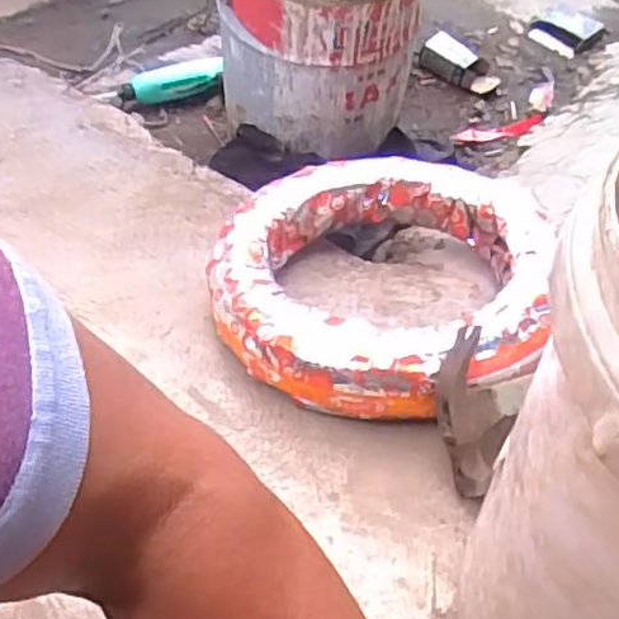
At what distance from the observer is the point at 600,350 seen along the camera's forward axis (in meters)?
0.31

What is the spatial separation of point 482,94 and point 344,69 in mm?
546

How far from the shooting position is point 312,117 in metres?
1.07

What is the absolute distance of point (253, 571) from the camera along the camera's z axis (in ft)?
0.90

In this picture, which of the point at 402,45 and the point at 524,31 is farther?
the point at 524,31

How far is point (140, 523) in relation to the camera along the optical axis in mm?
262

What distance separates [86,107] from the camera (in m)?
1.10

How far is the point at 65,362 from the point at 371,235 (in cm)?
81.1

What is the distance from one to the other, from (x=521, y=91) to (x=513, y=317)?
95.9cm

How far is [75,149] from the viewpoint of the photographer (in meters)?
1.02

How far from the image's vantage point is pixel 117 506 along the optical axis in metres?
0.26

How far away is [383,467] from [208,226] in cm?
38.3

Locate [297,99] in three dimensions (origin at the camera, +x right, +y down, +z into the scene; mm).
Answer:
(-16, -286, 1041)

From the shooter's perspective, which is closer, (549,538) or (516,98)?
(549,538)

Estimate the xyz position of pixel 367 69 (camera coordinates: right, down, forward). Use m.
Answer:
(0.077, -0.319, 1.015)

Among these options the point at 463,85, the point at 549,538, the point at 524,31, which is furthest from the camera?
the point at 524,31

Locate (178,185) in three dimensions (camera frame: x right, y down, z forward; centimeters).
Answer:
(-16.6, -15.6, 97.4)

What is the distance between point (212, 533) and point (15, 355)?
0.300ft

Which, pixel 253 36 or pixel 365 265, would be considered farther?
pixel 253 36

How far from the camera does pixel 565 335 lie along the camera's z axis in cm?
33.6

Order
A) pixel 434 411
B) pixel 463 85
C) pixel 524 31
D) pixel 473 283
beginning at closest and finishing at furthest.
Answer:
pixel 434 411
pixel 473 283
pixel 463 85
pixel 524 31

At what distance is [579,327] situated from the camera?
32.5cm

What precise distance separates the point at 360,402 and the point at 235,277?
0.17 m
